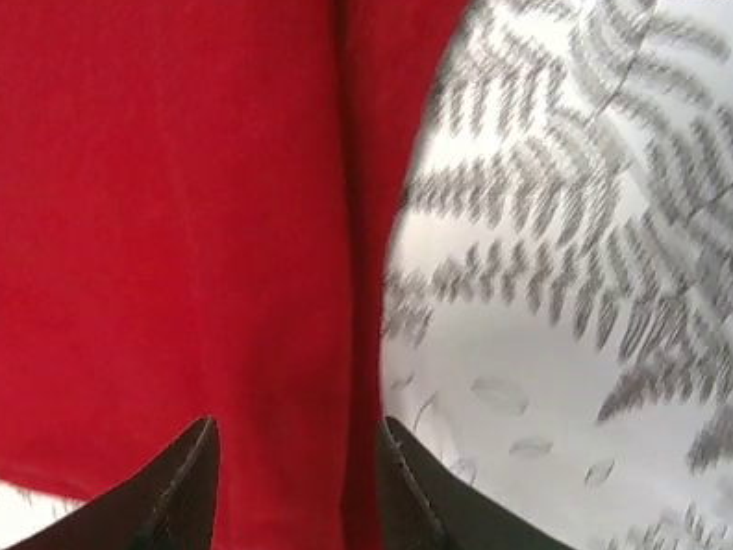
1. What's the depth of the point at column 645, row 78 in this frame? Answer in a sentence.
From the lens, the point at column 645, row 78 is about 0.139 metres away.
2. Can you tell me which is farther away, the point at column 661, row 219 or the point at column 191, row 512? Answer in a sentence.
As for the point at column 661, row 219 and the point at column 191, row 512, the farther away is the point at column 661, row 219.
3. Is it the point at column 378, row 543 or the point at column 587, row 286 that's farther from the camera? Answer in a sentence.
In terms of distance to the camera, between the point at column 378, row 543 and the point at column 587, row 286 the larger belongs to the point at column 378, row 543.
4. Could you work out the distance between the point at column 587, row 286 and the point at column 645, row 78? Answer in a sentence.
The real-world distance between the point at column 587, row 286 and the point at column 645, row 78 is approximately 0.040 metres.
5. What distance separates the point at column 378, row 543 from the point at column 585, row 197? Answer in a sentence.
The actual distance between the point at column 378, row 543 and the point at column 585, row 197 is close to 0.100 metres.
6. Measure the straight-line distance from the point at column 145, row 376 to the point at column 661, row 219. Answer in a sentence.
A straight line from the point at column 145, row 376 to the point at column 661, row 219 would be 0.134 metres long.
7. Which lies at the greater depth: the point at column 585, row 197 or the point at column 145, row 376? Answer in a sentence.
Between the point at column 145, row 376 and the point at column 585, row 197, the one that lies farther from the camera is the point at column 145, row 376.
